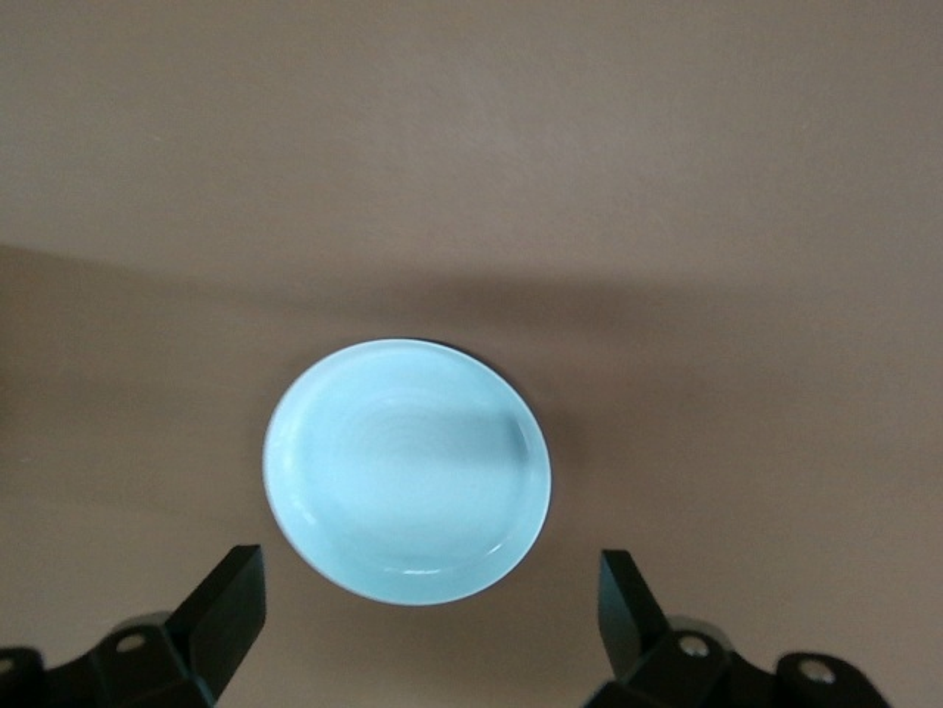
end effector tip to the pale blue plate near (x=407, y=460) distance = 21.1 cm
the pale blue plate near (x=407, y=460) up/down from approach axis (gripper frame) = down 3.2 cm
